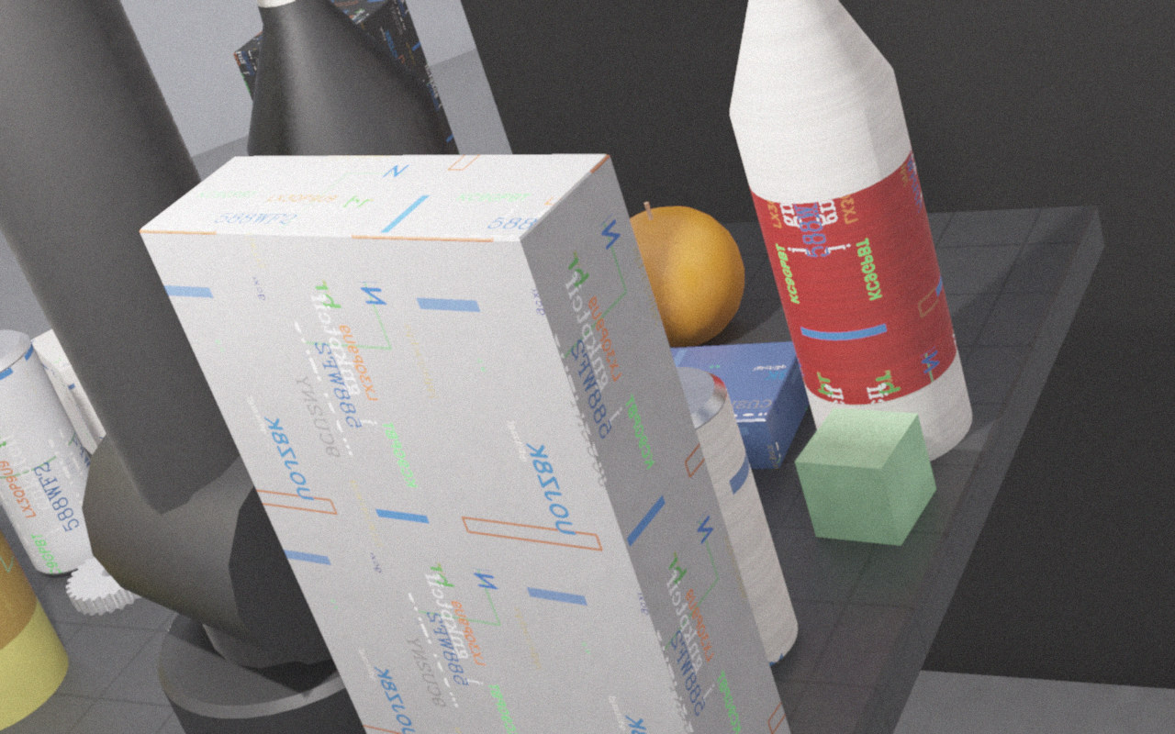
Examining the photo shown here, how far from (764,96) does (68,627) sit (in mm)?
473

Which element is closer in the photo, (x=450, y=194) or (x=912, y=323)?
(x=450, y=194)

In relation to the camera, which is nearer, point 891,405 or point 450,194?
point 450,194

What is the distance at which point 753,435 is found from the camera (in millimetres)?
971

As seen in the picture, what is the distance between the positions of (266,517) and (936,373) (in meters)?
0.322

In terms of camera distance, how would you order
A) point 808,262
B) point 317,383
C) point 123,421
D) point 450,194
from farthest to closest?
1. point 808,262
2. point 123,421
3. point 317,383
4. point 450,194

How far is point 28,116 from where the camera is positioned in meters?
0.758

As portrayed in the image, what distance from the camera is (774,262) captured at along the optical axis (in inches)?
36.22

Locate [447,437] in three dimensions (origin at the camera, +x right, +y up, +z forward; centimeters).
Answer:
(-5.0, -2.5, 69.8)

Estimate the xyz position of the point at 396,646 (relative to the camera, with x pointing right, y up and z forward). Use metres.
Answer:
(-0.077, -0.113, 0.793)

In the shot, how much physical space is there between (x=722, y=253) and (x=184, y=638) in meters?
0.354

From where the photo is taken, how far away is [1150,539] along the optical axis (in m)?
1.662

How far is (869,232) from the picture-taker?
0.885 metres

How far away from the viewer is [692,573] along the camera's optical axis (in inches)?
28.25

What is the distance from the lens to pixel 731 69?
1572mm

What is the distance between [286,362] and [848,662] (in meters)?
0.281

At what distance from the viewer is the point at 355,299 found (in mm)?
681

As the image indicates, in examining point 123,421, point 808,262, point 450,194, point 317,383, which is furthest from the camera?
point 808,262

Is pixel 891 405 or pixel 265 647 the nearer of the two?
pixel 265 647

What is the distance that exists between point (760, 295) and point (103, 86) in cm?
47.2

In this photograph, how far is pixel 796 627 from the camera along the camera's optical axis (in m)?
0.856

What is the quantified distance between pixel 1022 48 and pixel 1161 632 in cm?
56.4

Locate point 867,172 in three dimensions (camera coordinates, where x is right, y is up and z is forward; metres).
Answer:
(0.125, 0.086, 0.872)
